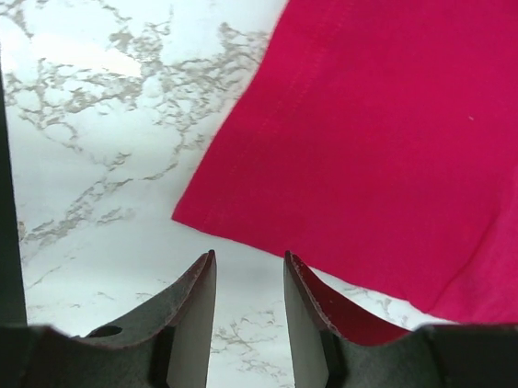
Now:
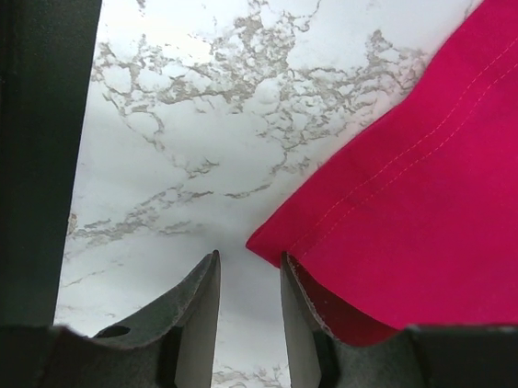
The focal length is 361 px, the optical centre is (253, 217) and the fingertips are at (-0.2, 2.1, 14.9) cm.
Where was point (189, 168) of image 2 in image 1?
[107, 163]
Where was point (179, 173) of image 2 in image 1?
[100, 168]
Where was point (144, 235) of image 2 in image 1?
[86, 228]
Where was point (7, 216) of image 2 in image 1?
out of view
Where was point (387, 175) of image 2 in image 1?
[265, 135]
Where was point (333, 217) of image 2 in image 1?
[237, 179]
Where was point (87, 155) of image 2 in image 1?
[19, 168]
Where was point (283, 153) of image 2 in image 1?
[180, 134]
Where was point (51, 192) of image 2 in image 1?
out of view
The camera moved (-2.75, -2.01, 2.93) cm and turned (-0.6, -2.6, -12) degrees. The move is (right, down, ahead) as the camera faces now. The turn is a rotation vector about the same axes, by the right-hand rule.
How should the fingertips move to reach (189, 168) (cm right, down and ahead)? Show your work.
Match in image 1: (107, 163)
Lens distortion: small
Corrected for the turn = (107, 163) rotated by (0.6, 2.6, 12) degrees = (140, 133)
Disparity in x = 140 - 189 = -49 px
Pixels from centre = 140 - 253 = -113 px
Depth = (focal length * move right - pixels from centre * move ahead) / disparity = (361 * (-2.75) - (-113) * 2.93) / (-49) = (-992.75 - (-331.09)) / (-49) = -661.66 / (-49) = 13.5 cm
Right of the camera = (x - centre x) * depth / focal length = (189 - 253) * 13.5 / 361 = -2.4 cm
Down from the camera = (y - centre y) * depth / focal length = (168 - 217) * 13.5 / 361 = -1.8 cm
Offset = (right, down, depth) - fingertips = (-2.4, -1.8, 13.5) - (-0.2, 2.1, 14.9) = (-2.2, -3.9, -1.4) cm
Would the fingertips close on that exact spot? no
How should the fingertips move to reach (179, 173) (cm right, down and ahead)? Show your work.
Match in image 1: (100, 168)
Lens distortion: small
Corrected for the turn = (100, 168) rotated by (0.6, 2.6, 12) degrees = (132, 136)
Disparity in x = 132 - 179 = -47 px
Pixels from centre = 132 - 253 = -121 px
Depth = (focal length * move right - pixels from centre * move ahead) / disparity = (361 * (-2.75) - (-121) * 2.93) / (-47) = (-992.75 - (-354.53)) / (-47) = -638.22 / (-47) = 13.6 cm
Right of the camera = (x - centre x) * depth / focal length = (179 - 253) * 13.6 / 361 = -2.8 cm
Down from the camera = (y - centre y) * depth / focal length = (173 - 217) * 13.6 / 361 = -1.7 cm
Offset = (right, down, depth) - fingertips = (-2.8, -1.7, 13.6) - (-0.2, 2.1, 14.9) = (-2.6, -3.8, -1.3) cm
Would the fingertips close on that exact spot? no
